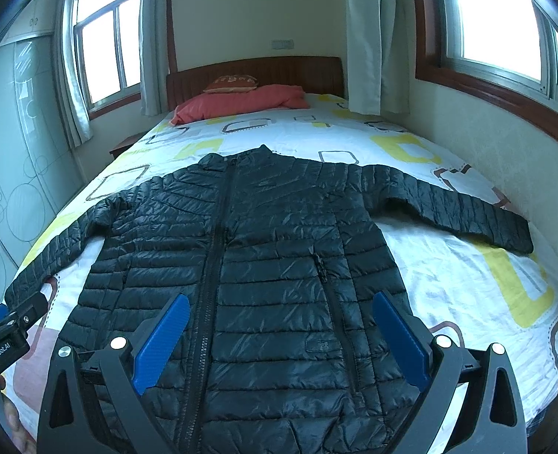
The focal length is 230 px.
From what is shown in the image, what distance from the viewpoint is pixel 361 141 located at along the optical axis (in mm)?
716

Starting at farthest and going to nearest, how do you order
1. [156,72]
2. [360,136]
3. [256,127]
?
[156,72], [256,127], [360,136]

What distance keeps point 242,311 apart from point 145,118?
6.751ft

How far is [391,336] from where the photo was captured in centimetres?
8.4

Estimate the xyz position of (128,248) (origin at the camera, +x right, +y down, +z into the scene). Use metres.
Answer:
(-0.263, 0.035, 0.331)

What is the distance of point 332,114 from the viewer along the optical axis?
107.8cm

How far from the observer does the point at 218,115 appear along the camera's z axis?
3.965 feet

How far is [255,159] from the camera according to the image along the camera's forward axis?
1.873 ft

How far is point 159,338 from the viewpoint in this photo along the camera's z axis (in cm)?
7.6

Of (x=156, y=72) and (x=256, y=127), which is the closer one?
(x=256, y=127)

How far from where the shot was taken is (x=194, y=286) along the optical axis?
274 mm

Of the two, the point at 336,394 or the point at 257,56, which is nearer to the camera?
the point at 336,394

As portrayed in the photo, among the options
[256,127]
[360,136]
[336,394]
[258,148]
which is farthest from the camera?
[256,127]

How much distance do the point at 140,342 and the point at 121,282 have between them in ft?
0.94

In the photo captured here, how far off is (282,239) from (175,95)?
5.818 ft

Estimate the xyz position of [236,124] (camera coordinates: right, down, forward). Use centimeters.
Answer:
(-20.4, -49.7, 100.8)

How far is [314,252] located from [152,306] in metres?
0.24

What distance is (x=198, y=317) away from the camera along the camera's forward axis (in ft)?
0.78

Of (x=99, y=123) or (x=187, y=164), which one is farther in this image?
(x=99, y=123)

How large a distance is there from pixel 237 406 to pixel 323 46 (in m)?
2.12

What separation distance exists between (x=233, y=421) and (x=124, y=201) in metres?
0.48

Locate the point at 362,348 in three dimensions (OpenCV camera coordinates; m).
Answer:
(0.088, 0.127, 0.203)

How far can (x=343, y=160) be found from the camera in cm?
59.0
